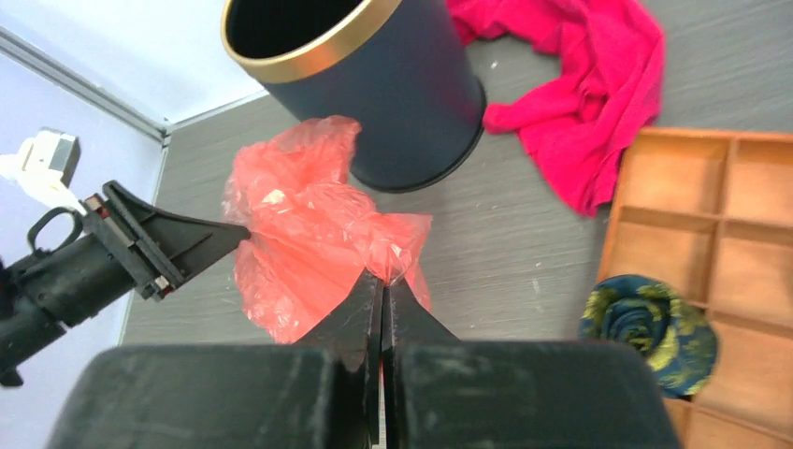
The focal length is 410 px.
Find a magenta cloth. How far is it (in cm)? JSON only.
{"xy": [576, 119], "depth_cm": 48.5}
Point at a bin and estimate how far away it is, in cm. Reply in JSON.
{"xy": [362, 60], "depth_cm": 36.4}
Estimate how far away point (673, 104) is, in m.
0.46
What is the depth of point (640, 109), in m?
0.41
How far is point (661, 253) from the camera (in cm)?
41.1
